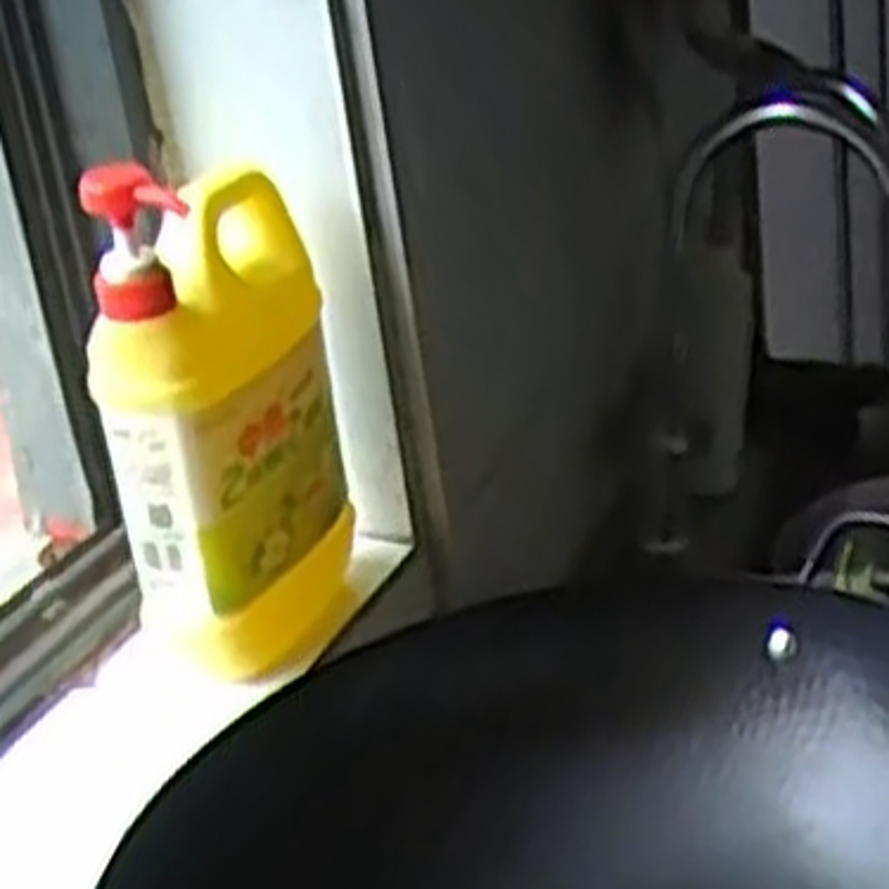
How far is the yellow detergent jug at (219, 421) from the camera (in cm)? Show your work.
Edge pixels: (140, 164), (219, 678)
True size ≈ 24.9 cm
Size in pixels = √((219 − 140)² + (678 − 164)²) = 520 px
Focal length ≈ 1730 px
Depth = focal length × true size ÷ size in pixels = 1730 × 24.9 ÷ 520 = 82.8 cm
